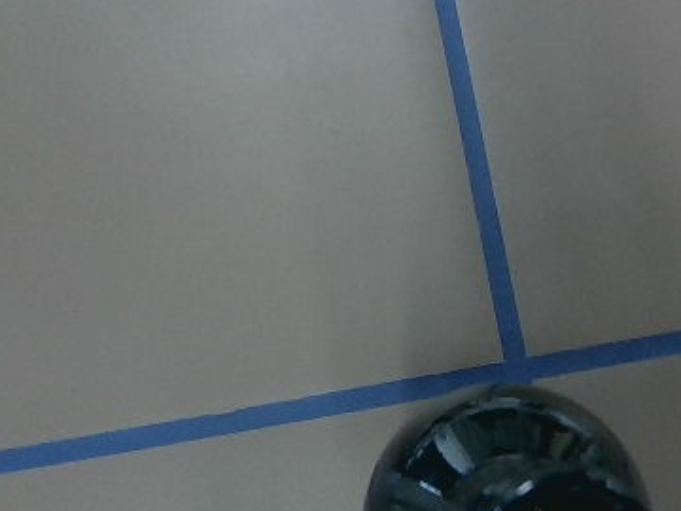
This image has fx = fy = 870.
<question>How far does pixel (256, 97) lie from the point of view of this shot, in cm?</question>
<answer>41.7cm from the camera.</answer>
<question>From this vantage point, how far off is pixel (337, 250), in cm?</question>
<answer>Pixel (337, 250) sits about 39.5cm away.</answer>
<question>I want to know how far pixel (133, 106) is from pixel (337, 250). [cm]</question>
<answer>Straight line: 12.1cm.</answer>
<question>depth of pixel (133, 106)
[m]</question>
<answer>Somewhere near 0.423m.</answer>
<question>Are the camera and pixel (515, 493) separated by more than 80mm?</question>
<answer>yes</answer>
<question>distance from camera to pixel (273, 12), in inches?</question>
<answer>Roughly 16.8in.</answer>
